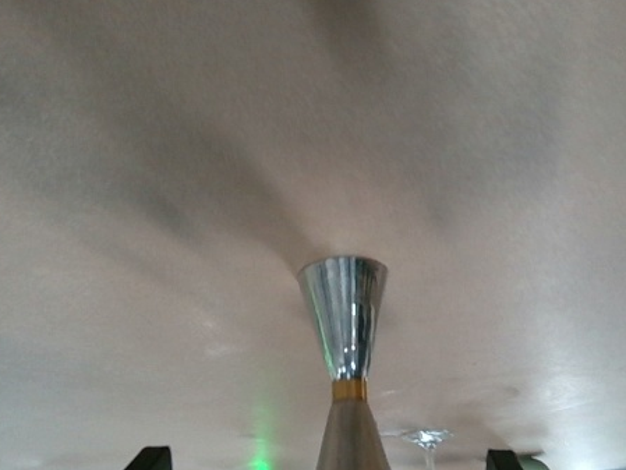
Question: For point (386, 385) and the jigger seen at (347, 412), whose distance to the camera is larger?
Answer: point (386, 385)

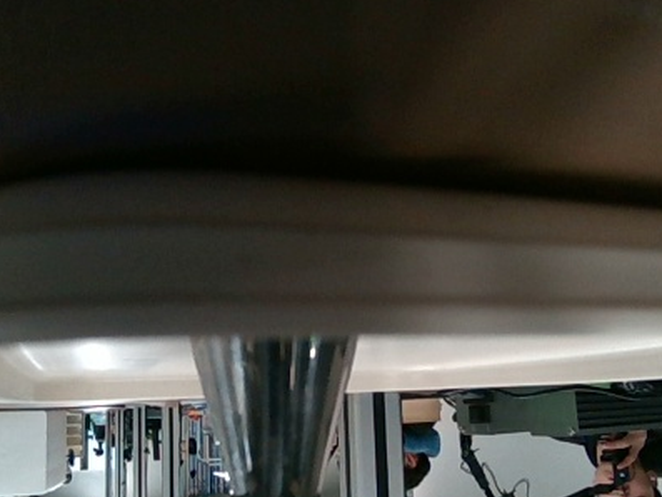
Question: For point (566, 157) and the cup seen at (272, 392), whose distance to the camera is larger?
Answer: cup seen at (272, 392)

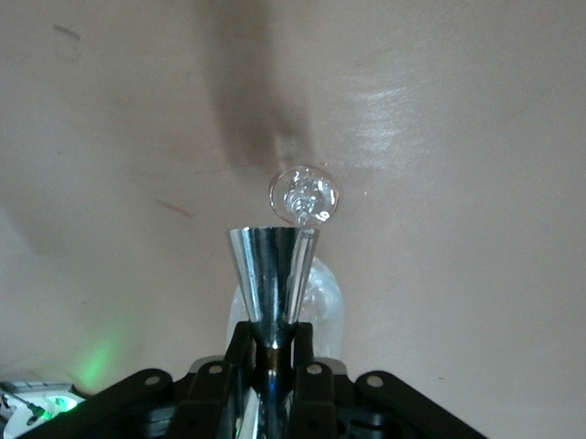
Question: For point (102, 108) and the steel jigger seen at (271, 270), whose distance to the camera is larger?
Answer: point (102, 108)

